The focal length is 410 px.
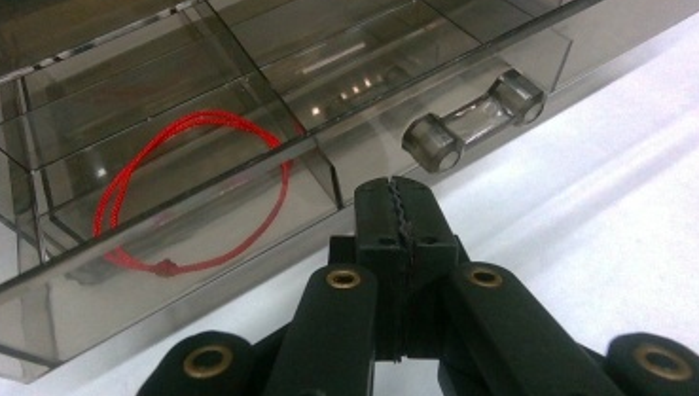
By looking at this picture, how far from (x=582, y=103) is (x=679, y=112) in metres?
0.03

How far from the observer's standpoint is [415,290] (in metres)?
0.07

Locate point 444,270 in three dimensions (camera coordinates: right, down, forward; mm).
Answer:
(17, 13, 74)

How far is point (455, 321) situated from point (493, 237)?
76 millimetres

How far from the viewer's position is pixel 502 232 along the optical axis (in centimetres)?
13.7

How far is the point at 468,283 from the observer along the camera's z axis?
6.8 centimetres

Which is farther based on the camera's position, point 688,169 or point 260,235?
point 688,169

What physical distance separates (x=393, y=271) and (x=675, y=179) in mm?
125

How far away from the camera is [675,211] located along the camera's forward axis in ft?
0.44

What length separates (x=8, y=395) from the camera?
0.13 meters

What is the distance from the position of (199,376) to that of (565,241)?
0.12 metres

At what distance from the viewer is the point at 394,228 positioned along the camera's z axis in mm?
80

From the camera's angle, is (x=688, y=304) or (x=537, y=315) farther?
(x=688, y=304)

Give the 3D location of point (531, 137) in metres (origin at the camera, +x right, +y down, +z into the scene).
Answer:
(0.070, -0.023, 0.159)

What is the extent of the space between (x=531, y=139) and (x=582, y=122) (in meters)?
0.02

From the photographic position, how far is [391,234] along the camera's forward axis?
0.08m

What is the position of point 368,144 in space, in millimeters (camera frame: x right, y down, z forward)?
(4, -12, 90)

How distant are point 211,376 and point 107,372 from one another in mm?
96

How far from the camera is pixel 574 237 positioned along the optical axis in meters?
0.13

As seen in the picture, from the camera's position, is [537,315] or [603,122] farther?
[603,122]

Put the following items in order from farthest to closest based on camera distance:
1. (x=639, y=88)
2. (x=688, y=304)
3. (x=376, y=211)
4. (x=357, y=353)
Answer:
(x=639, y=88), (x=688, y=304), (x=376, y=211), (x=357, y=353)

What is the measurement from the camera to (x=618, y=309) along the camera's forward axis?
0.12 metres

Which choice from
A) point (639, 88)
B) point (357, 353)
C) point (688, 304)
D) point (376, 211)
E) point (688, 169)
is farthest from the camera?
point (639, 88)
